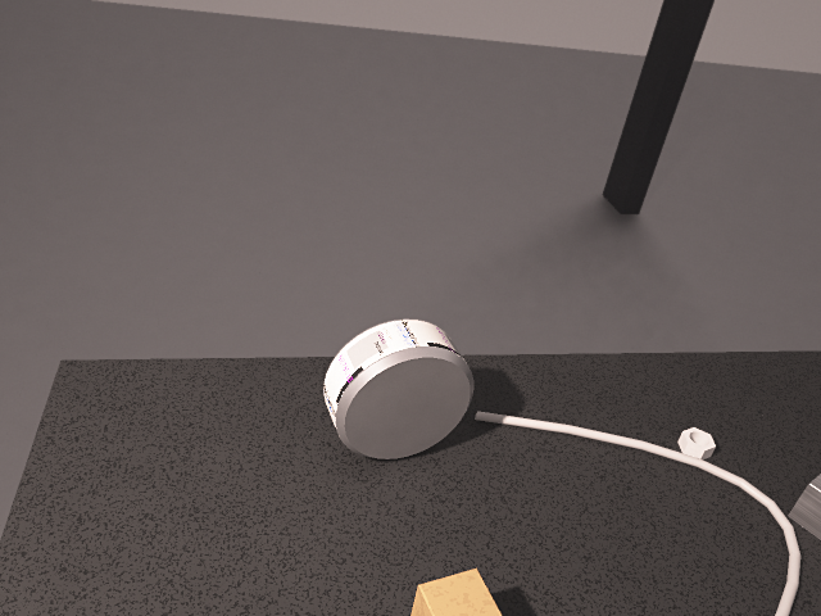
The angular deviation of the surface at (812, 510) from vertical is 0°.
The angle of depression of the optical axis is 33°.
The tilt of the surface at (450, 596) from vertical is 90°.
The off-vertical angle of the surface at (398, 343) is 79°.
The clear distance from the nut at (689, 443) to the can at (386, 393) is 0.155m.
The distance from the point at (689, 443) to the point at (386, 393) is 0.215m.
